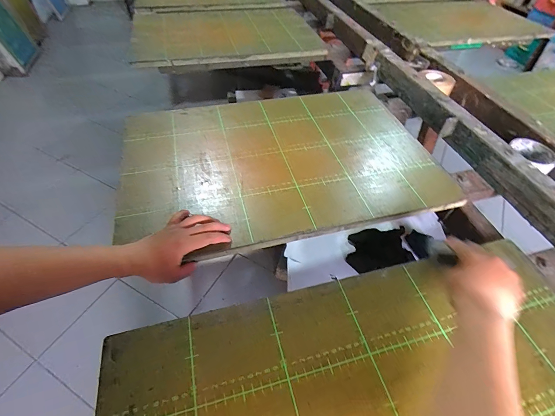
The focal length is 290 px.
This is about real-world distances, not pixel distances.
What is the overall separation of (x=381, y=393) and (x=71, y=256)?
386 millimetres

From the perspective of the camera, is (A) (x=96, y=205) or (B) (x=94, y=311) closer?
(B) (x=94, y=311)

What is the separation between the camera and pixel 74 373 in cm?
118.0

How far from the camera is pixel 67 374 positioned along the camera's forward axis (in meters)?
1.162

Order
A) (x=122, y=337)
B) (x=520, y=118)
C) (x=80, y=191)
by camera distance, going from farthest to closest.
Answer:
(x=80, y=191) > (x=520, y=118) > (x=122, y=337)

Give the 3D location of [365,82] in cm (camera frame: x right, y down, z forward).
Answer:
(28.7, -41.0, 94.5)

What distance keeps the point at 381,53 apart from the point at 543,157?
465mm

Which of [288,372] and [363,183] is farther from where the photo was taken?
[363,183]

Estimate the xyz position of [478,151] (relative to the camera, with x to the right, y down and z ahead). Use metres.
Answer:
(0.398, -0.112, 0.572)

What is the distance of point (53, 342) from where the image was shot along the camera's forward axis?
116.2cm

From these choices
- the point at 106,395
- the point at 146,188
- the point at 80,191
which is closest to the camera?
the point at 106,395

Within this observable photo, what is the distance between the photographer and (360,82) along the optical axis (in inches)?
37.19

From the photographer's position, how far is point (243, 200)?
19.55 inches

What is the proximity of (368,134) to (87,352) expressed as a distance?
4.691ft

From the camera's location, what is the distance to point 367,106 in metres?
0.702

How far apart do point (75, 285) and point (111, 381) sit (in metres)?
0.118

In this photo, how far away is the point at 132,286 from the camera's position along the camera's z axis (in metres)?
1.280

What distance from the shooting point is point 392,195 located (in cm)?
51.2

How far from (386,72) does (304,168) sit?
449 mm

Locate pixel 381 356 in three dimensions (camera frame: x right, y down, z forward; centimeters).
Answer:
(12.4, 17.7, 34.4)

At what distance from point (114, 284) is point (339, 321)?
122.2cm

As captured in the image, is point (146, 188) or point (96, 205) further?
point (96, 205)

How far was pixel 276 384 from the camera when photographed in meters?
0.322
